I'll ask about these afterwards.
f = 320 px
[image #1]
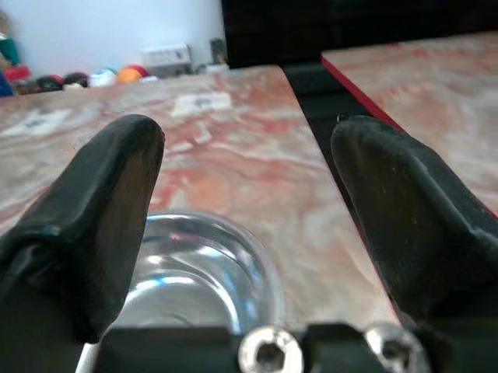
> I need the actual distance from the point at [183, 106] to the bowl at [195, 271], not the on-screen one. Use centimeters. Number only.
39
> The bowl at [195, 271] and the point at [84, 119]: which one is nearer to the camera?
bowl at [195, 271]
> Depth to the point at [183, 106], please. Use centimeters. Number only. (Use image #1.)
54
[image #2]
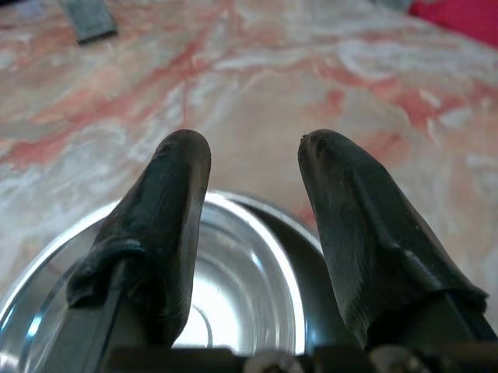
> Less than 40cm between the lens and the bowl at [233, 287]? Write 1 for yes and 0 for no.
1
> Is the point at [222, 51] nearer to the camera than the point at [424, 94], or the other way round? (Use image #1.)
point at [424, 94]
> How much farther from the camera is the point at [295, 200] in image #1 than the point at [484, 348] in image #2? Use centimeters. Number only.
24
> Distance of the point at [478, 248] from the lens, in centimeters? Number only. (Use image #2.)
20
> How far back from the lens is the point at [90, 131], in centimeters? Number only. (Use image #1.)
48
